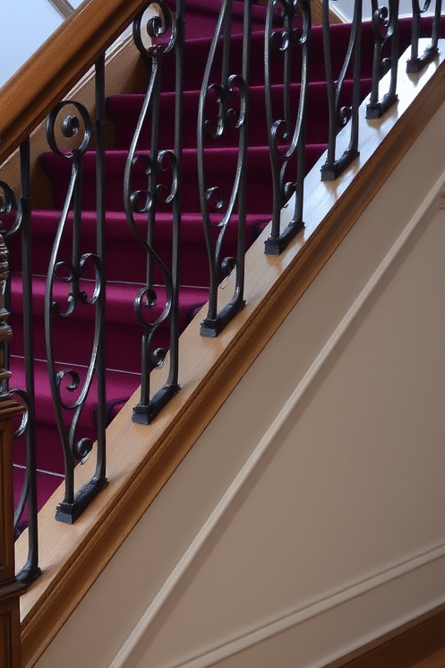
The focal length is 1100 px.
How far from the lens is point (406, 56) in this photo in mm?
3036

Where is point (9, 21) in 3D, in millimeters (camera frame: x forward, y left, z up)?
(3645, 699, 1016)

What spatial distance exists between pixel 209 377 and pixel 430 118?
1073mm

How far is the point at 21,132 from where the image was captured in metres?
1.79

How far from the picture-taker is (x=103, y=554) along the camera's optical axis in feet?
6.69

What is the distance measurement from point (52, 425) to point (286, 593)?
69 centimetres

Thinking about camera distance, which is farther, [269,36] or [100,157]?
[269,36]

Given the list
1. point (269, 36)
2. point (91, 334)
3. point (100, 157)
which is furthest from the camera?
point (91, 334)

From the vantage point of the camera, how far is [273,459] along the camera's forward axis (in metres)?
2.51

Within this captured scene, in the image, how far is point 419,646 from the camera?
10.3 ft

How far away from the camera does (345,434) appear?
9.07ft

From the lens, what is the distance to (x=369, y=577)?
293 centimetres

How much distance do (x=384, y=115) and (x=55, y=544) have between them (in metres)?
1.41

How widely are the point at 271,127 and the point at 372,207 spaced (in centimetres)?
45

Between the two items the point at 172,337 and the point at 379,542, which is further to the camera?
the point at 379,542

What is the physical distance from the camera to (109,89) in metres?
3.85

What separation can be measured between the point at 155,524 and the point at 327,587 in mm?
762

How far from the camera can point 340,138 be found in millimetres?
2750

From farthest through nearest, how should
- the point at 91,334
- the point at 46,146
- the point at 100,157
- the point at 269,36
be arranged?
the point at 46,146 → the point at 91,334 → the point at 269,36 → the point at 100,157

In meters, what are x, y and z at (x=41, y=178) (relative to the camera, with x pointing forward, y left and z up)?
(3.65, 0.60, 0.51)

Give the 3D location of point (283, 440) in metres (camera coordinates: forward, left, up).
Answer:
(2.53, -0.14, -0.25)

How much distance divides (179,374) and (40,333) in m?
0.82

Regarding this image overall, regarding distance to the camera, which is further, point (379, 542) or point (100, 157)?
point (379, 542)
